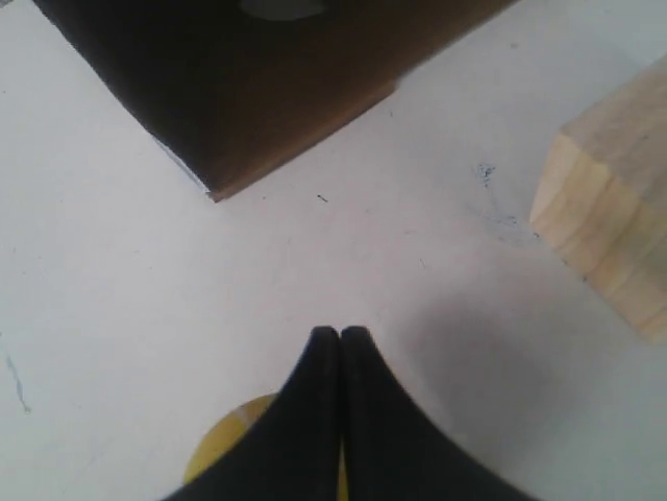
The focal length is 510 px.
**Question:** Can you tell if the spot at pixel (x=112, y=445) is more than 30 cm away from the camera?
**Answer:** Nope.

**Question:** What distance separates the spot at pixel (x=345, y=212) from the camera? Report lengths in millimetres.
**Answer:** 225 mm.

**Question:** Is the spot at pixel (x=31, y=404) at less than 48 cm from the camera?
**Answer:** Yep.

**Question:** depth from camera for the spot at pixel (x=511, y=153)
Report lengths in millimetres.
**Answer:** 223 mm.

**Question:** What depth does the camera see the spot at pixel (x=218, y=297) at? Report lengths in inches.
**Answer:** 8.5 in.

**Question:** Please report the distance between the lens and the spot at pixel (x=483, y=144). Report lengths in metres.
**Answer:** 0.228 m.

